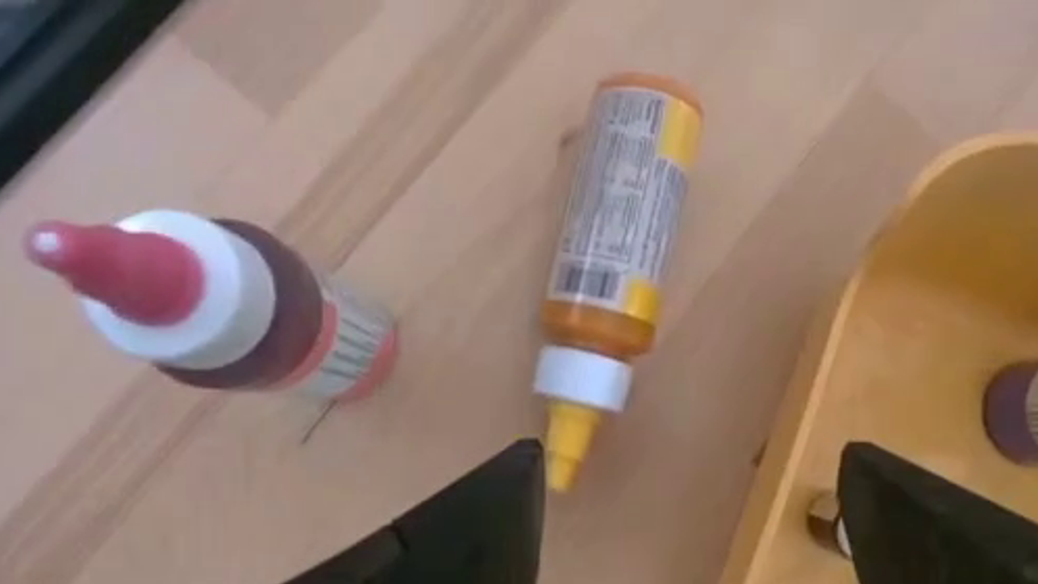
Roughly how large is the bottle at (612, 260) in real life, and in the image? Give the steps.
Real span ≈ 12.2 cm
Opposite edges: (560, 491), (654, 76)
Span in pixels = sqrt((654 - 560)^2 + (491 - 76)^2) = 426 px
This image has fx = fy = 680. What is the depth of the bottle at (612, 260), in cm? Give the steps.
Depth = focal length * real span / span in pixels = 680 * 12.2 / 426 = 19.5 cm
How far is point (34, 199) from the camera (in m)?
0.208
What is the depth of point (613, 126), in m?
0.194
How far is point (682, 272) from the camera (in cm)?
22.4
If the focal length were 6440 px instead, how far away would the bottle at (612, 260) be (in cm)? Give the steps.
Depth = focal length * real span / span in pixels = 6440 * 12.2 / 426 = 184.4 cm
